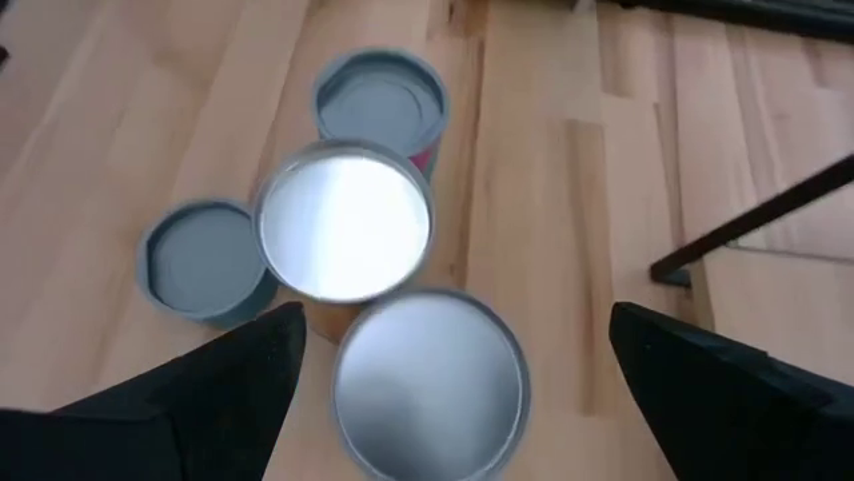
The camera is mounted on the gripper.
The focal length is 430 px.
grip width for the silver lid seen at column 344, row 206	65 mm.
